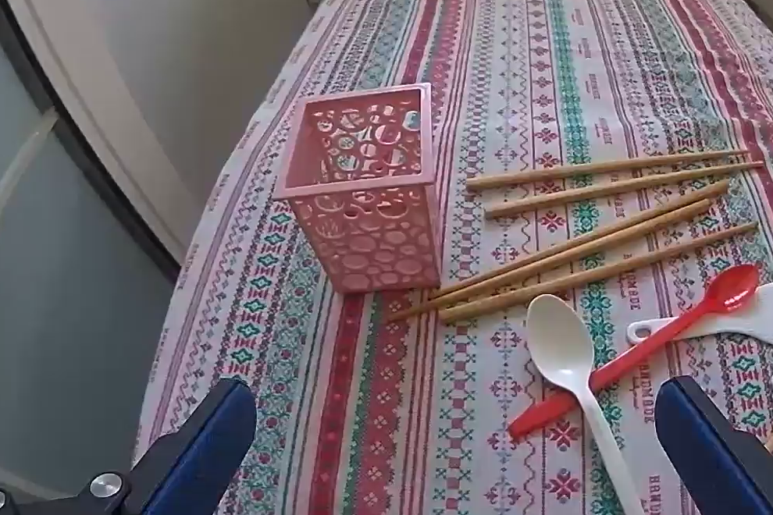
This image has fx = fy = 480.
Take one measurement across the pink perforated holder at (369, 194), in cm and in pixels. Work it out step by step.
Actual size ≈ 12.1 cm
Edge pixels: (349, 94), (362, 293)
Size in pixels = √((362 − 349)² + (293 − 94)²) = 199 px
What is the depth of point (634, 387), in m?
0.255
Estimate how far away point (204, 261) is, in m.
0.325
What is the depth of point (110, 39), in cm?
44.6
